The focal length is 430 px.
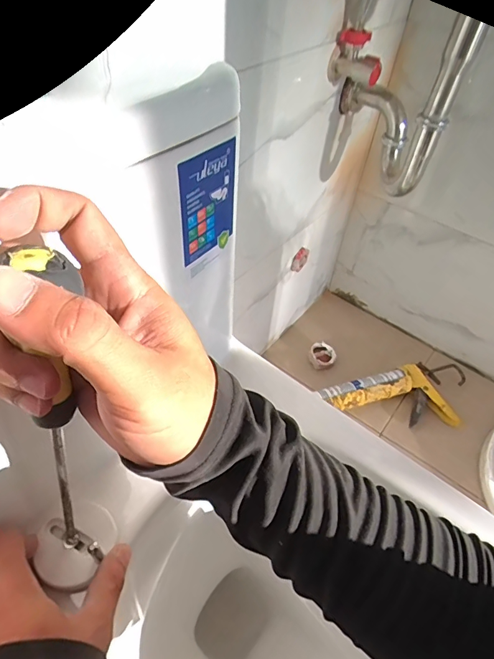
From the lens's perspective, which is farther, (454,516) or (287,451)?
(454,516)

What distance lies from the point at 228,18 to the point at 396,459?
43.9 cm

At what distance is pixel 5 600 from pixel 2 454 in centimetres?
7.9

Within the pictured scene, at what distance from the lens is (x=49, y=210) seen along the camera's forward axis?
6.87 inches

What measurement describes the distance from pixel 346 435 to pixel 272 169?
38.3 centimetres

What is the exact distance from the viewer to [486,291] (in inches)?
34.14

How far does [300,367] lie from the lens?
95.7 centimetres

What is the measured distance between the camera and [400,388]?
0.878 m

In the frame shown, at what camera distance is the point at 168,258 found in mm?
295

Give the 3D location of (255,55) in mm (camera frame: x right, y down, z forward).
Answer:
(9, -294, 458)

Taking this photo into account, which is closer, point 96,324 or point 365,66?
point 96,324

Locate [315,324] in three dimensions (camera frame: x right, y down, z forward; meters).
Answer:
(0.168, -0.011, 1.039)

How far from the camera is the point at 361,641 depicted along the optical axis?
255 mm

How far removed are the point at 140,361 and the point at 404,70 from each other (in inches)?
32.07

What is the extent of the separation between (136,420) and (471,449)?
0.852 m

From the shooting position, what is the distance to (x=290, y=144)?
612mm

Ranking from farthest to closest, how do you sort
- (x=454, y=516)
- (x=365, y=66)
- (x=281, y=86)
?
1. (x=365, y=66)
2. (x=281, y=86)
3. (x=454, y=516)

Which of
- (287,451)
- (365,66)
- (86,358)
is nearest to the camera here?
(86,358)

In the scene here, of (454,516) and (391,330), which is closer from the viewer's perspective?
(454,516)

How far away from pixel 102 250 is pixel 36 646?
0.205 m

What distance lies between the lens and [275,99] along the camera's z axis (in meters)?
0.516

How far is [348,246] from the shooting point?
1.020 meters

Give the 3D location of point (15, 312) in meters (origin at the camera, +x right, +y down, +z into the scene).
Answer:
(-0.074, -0.005, 0.136)
